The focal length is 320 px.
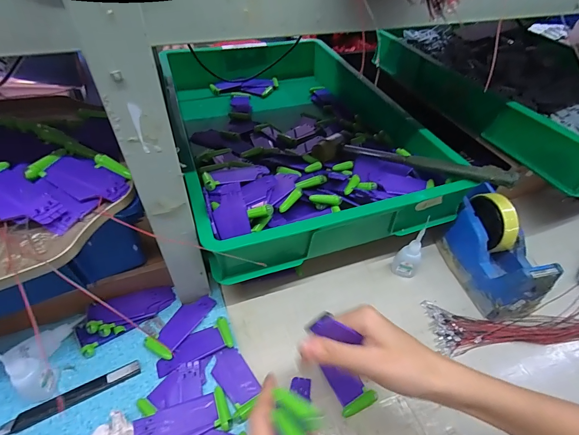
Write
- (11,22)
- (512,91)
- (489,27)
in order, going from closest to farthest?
1. (11,22)
2. (512,91)
3. (489,27)

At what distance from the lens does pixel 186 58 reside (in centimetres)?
65.9

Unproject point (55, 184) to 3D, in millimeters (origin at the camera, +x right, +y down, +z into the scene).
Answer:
(-216, -31, 295)

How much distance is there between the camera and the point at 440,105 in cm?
62.9

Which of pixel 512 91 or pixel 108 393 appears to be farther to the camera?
pixel 512 91

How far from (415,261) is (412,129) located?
203 millimetres

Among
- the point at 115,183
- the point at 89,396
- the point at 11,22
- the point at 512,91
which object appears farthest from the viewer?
the point at 512,91

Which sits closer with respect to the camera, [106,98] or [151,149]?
[106,98]

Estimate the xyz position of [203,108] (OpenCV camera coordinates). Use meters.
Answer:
(-0.175, -0.222, 0.651)

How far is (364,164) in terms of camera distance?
486 millimetres

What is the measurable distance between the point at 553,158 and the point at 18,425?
0.733 meters

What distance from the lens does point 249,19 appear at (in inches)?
10.07

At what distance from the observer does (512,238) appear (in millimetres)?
416

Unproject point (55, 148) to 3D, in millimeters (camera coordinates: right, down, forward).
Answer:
(-236, -70, 323)

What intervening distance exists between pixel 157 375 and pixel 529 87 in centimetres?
84.9

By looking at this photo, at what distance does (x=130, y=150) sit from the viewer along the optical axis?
0.255m

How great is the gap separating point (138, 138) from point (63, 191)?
4.10 inches

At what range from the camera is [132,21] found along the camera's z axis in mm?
202

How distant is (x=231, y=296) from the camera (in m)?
0.441

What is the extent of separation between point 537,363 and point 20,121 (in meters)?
0.658

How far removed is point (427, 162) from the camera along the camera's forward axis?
0.431 metres

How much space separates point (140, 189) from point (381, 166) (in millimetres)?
336
